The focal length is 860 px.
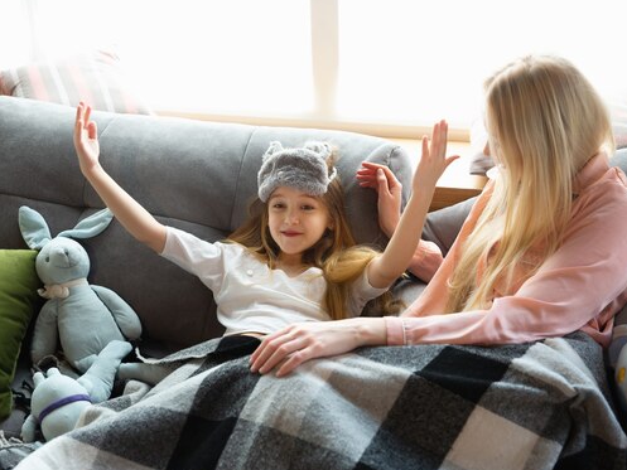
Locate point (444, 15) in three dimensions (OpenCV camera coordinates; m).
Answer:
(0.38, -0.64, 2.52)

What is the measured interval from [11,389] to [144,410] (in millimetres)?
562

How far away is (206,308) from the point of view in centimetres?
210

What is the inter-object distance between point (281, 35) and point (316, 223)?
0.98m

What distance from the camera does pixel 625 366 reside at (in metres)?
1.52

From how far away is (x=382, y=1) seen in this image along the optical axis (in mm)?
2551

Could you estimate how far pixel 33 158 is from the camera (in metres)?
2.24

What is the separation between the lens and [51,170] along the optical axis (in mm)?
2231

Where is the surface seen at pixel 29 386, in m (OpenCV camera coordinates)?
(-0.65, 0.34, 1.98)

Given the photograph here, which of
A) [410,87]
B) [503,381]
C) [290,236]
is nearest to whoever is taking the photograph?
[503,381]

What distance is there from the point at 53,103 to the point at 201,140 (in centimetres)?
53

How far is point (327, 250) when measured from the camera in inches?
78.9

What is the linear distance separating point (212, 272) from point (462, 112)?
1022 millimetres

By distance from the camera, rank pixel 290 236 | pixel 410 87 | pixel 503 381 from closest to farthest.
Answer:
1. pixel 503 381
2. pixel 290 236
3. pixel 410 87

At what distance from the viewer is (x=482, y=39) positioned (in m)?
2.51

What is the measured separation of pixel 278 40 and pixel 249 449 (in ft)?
5.21

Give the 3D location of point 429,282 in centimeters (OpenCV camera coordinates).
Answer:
(26, 11, 190)

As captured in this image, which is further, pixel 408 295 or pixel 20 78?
pixel 20 78

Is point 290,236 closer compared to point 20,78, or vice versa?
point 290,236

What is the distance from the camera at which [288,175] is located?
1911mm

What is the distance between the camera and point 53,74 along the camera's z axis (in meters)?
2.68

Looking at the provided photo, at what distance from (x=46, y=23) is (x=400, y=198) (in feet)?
5.29

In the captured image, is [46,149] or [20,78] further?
[20,78]
